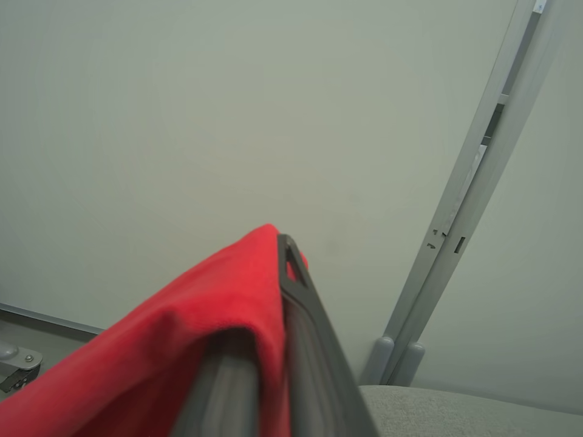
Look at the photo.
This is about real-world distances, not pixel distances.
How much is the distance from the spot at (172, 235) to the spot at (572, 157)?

~74.9 cm

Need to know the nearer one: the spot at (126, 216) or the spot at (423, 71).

The spot at (423, 71)

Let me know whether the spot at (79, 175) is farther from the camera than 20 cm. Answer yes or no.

Yes

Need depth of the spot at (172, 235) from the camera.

~59.5 cm

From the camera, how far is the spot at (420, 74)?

~50.2 cm

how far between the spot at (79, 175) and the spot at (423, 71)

~65.9 cm

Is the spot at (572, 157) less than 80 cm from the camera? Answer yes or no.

Yes

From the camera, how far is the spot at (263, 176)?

~55.7 cm

